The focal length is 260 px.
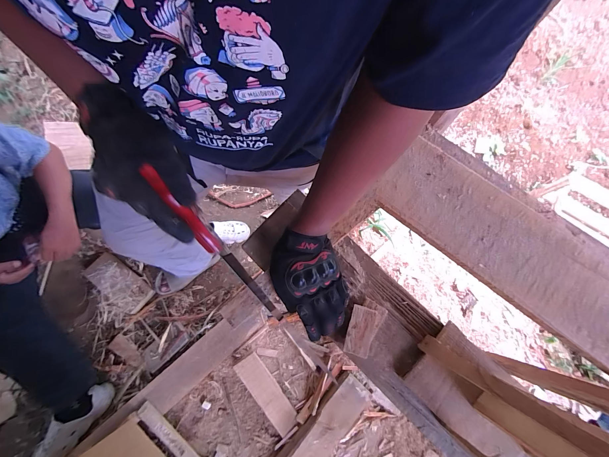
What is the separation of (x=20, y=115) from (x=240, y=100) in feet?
4.885

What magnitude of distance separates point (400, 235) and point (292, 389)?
92.9 cm

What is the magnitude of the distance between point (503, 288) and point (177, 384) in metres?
1.066

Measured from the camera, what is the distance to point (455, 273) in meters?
1.429

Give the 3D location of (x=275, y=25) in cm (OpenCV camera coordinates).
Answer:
(-1.8, -12.5, 16.3)

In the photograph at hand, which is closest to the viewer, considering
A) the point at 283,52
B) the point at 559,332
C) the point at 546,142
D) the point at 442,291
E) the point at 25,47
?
the point at 283,52

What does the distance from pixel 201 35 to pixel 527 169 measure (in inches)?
89.99

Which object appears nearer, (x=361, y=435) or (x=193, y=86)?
(x=193, y=86)

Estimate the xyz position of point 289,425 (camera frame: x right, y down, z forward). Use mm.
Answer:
(-55, 732, 983)

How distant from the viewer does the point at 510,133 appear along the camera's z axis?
5.973 ft

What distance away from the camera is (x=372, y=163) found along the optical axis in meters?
0.305

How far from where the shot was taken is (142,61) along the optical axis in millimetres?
210

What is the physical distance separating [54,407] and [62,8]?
1.245 meters

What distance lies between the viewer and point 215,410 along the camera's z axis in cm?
101.4

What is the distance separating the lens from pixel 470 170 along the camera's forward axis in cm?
52.0

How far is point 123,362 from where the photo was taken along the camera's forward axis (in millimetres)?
1036

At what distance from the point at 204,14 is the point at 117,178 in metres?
0.188

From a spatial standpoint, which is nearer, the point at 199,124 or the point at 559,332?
the point at 199,124

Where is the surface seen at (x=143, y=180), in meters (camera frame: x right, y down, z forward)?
(-0.175, -0.052, 0.288)

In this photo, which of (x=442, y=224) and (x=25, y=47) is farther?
(x=442, y=224)

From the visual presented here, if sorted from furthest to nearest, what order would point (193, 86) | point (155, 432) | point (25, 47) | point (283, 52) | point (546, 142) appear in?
1. point (546, 142)
2. point (155, 432)
3. point (25, 47)
4. point (193, 86)
5. point (283, 52)

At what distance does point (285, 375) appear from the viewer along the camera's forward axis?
1.050m

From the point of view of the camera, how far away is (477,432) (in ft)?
1.311
